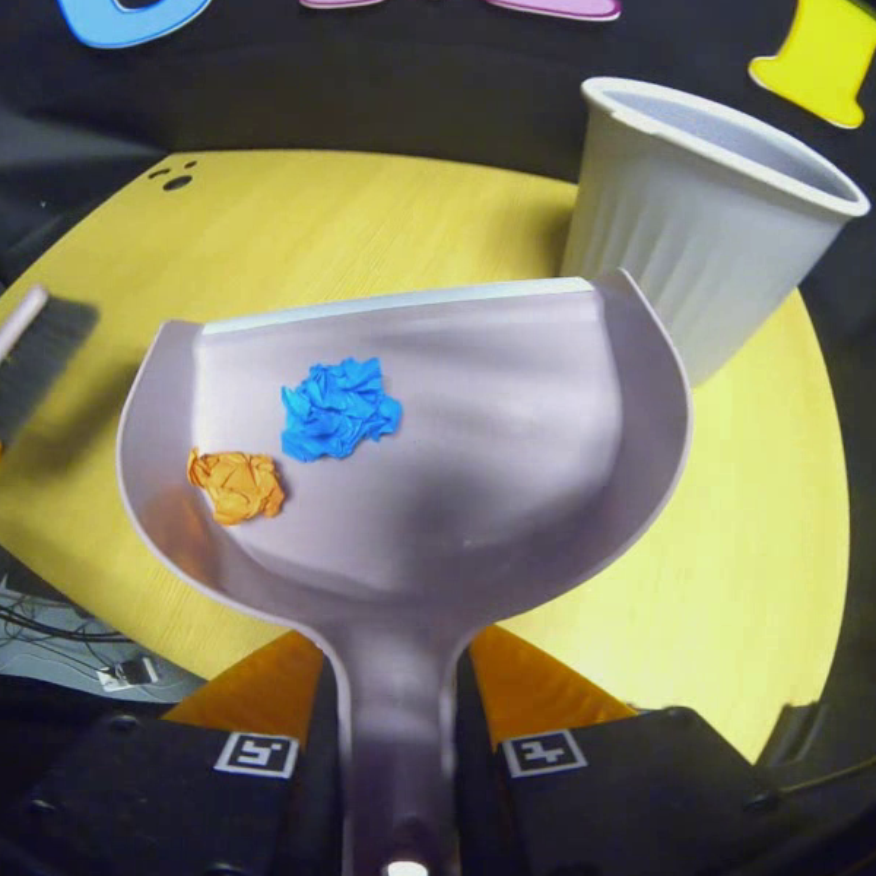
Suppose I rotate this shot 90° counterclockwise to make it portrait. Will the dustpan sit higher or lower in the frame than the crumpled blue paper ball located at (340, 406)?
=> higher
Which way should the wrist shift in the image, left or right, to go from hovering above the smaller crumpled orange paper ball located at (238, 483) to hovering above the dustpan?
=> right
